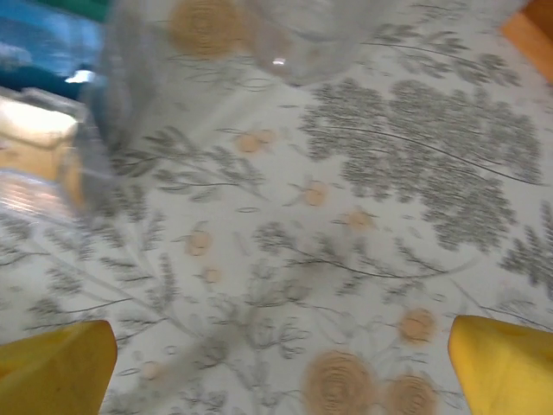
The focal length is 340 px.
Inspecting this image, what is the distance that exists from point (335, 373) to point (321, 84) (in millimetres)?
165

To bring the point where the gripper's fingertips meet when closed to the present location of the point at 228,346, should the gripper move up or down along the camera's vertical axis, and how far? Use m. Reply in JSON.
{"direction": "down", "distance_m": 0.036}

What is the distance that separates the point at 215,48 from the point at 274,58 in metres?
0.04

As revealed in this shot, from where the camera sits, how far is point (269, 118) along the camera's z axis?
197 mm

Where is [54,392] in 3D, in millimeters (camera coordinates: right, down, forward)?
(-47, 39, 70)

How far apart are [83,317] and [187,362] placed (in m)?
0.06

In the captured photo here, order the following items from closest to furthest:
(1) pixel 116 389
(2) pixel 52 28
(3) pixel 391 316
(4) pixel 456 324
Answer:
(4) pixel 456 324 < (2) pixel 52 28 < (1) pixel 116 389 < (3) pixel 391 316

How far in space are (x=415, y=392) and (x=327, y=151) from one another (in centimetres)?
14.2

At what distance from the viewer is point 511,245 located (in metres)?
0.20

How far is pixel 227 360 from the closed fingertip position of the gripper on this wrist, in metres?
0.09

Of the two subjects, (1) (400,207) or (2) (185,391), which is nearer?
(2) (185,391)

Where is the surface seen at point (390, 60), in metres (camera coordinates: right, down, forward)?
(0.071, -0.094, 0.213)

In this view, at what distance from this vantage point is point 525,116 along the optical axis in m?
0.22

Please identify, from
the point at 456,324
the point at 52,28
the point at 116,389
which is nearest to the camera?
the point at 456,324

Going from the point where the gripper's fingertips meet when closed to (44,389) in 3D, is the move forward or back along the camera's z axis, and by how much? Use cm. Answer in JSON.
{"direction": "back", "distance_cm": 2.6}

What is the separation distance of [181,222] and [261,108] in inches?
3.14

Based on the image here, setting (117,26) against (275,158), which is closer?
(117,26)

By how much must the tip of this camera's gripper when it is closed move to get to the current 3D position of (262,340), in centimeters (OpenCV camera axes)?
(-1.0, 3.4, 8.3)

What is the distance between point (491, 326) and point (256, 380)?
0.13 metres

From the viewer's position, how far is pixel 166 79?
0.634 feet

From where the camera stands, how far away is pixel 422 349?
186 mm

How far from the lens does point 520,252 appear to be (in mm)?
203

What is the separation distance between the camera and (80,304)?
16.8cm

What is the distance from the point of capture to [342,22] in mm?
214

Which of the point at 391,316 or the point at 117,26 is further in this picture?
the point at 391,316

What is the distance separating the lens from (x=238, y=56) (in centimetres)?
20.1

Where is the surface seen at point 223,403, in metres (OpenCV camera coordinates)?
(-0.028, 0.099, 0.169)
